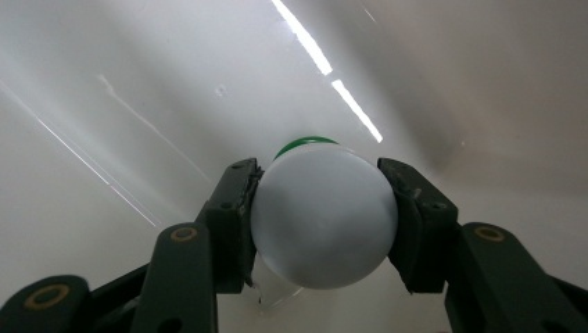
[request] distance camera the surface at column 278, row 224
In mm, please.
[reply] 82 mm.
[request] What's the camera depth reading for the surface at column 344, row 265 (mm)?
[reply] 82 mm.
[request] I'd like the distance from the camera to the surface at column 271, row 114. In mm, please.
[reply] 147 mm.
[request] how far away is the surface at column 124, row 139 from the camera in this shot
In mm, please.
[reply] It's about 147 mm away.
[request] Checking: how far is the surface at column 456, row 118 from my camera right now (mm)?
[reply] Roughly 149 mm.
